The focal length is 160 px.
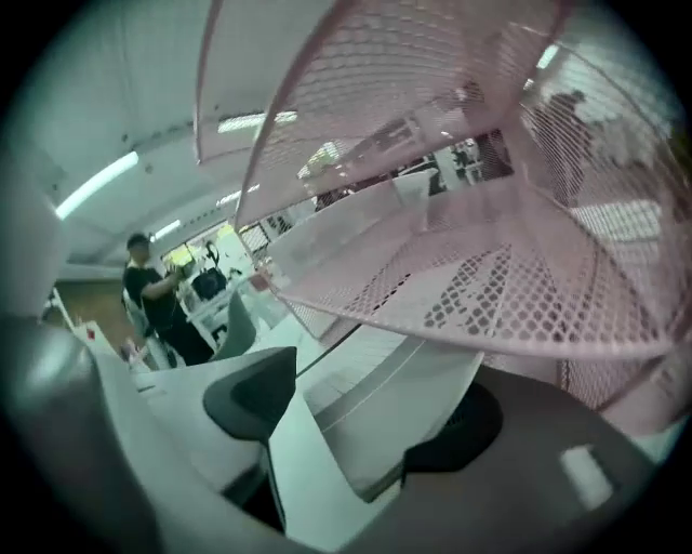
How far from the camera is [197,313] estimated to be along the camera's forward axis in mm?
909

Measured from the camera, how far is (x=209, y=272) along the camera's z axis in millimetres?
1118

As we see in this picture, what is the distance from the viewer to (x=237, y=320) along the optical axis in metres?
0.668

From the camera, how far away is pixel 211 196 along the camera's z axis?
294.0 centimetres

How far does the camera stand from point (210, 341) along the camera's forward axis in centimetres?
94.1

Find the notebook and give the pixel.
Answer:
(378, 418)

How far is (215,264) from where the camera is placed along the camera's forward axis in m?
1.204

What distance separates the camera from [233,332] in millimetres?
618

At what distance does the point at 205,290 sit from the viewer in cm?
108.2
